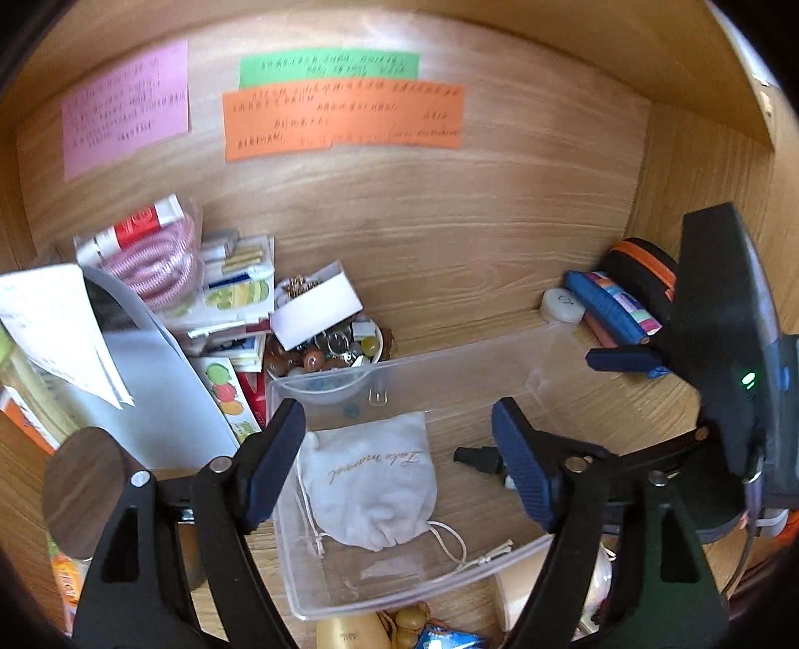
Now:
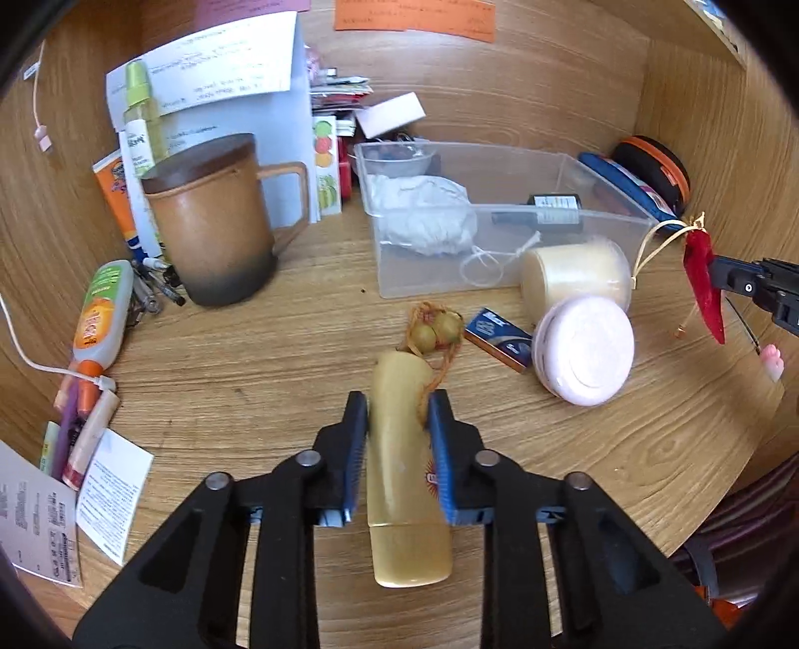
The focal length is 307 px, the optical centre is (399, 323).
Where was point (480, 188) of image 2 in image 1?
[442, 396]
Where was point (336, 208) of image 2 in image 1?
hidden
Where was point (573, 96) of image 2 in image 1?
[562, 204]
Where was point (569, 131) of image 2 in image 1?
[555, 249]
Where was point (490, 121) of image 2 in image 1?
[456, 263]
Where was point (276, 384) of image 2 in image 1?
out of view
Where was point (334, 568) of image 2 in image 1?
out of view
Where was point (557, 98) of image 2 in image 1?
[543, 211]
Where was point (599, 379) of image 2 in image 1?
out of view
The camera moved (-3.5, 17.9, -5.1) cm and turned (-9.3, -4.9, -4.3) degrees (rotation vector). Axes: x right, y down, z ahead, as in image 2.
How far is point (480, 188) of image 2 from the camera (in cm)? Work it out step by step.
In image 1: (442, 396)
Lens distortion: too large to triangulate
Depth ≈ 32.4 cm
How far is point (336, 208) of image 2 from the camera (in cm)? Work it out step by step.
In image 1: hidden, so can't triangulate
Depth ≈ 30.6 cm
